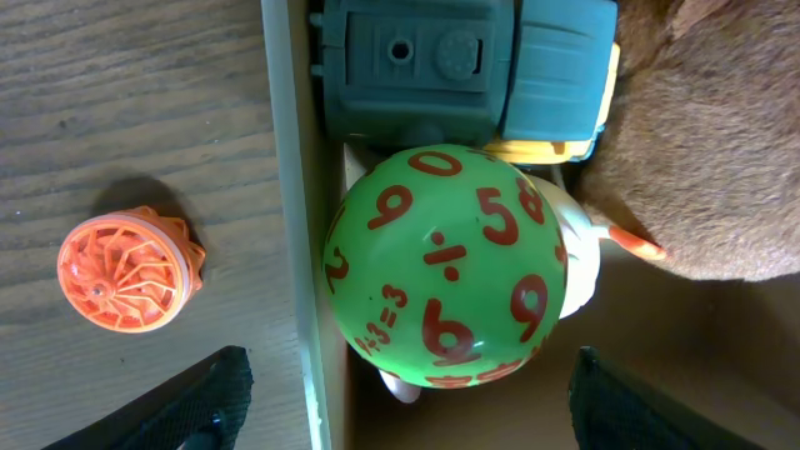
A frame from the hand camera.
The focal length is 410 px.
if the hand moves 100 mm straight ahead, does it still fall short of the orange ridged plastic disc at (129, 268)
Answer yes or no.
no

Is the gripper to the left of the green numbered ball at (444, 268) in the image? Answer yes or no.
yes

Is the robot's tool lined up with the orange ridged plastic disc at (129, 268), allowing 50 mm of error? Answer yes or no.
no

In the gripper's frame of reference, is the green numbered ball at (444, 268) up or down from the jaws' axis, and how much?
up: 24 mm

